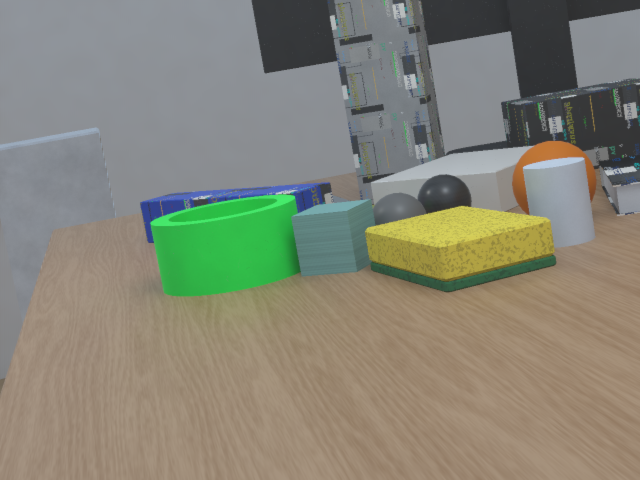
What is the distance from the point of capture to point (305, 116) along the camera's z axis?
4.173 metres

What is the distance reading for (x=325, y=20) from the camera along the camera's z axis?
1.267 metres

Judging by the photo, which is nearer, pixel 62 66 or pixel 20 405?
pixel 20 405

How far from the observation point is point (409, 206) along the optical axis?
0.846 metres

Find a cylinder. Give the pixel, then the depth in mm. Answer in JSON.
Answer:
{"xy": [561, 198], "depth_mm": 774}

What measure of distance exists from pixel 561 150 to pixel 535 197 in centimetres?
7.2

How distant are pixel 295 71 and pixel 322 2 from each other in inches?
114.19

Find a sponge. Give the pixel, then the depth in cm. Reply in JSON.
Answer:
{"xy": [461, 247], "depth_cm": 70.6}

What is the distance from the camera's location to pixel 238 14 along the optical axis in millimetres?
4043

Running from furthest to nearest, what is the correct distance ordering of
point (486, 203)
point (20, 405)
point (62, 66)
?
point (62, 66)
point (486, 203)
point (20, 405)

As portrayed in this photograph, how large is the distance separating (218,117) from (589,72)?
1499 mm

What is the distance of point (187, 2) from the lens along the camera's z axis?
3963 mm

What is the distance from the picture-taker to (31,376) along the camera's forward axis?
0.680 metres

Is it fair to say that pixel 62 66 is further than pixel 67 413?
Yes

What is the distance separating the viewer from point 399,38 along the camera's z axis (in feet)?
3.552

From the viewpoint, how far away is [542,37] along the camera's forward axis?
1227 mm

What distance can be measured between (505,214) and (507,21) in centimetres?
53.5

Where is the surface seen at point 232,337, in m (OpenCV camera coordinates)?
(-0.048, 0.053, 0.689)

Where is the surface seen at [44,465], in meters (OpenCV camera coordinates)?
(-0.113, 0.092, 0.516)
